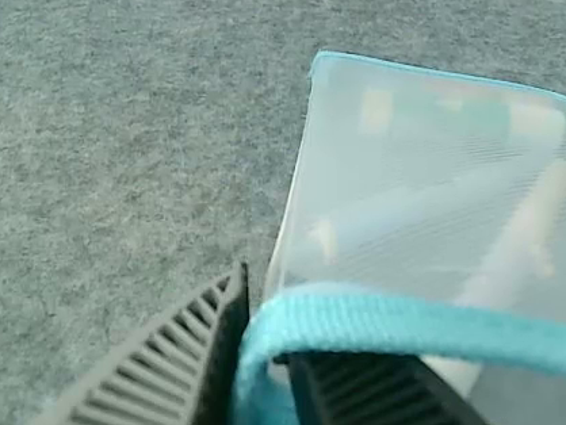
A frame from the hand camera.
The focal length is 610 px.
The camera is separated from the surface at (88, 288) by 21.8cm.
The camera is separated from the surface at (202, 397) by 9.4cm.
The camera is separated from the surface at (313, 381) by 9.9cm.
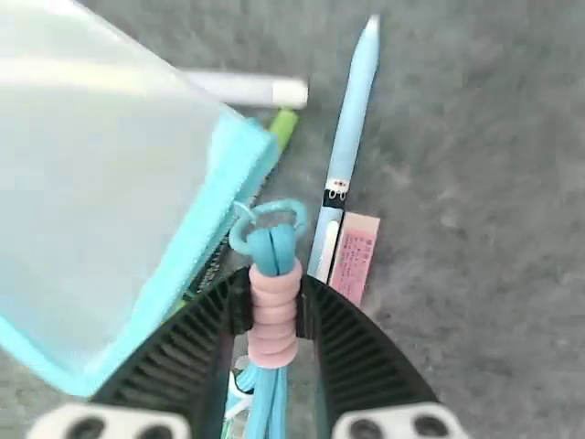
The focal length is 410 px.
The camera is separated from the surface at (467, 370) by 20.9cm.
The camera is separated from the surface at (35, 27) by 17.9cm.
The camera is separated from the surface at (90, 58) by 17.9cm.
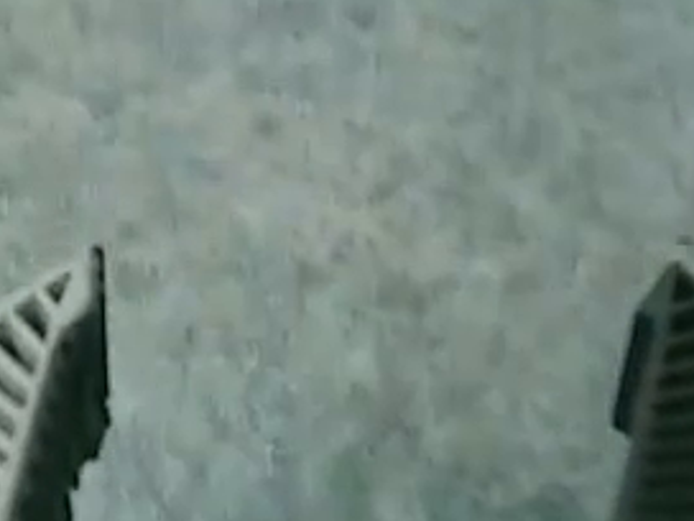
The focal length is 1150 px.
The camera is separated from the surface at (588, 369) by 22.9cm.
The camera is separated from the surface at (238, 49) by 24.9cm.
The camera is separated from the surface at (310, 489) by 21.2cm.
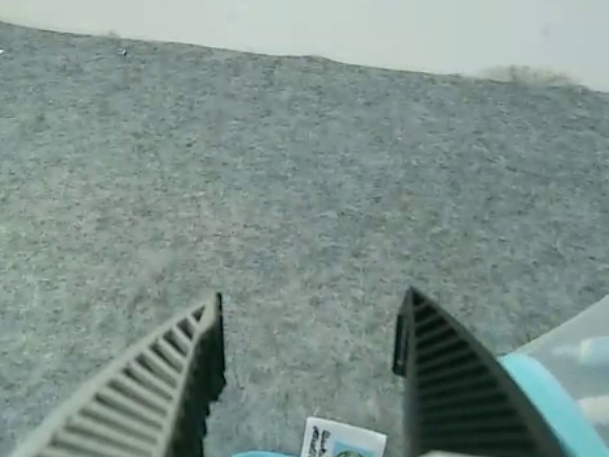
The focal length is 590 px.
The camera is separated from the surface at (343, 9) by 38.5cm.
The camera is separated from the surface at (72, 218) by 29.1cm.
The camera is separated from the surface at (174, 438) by 8.9cm.
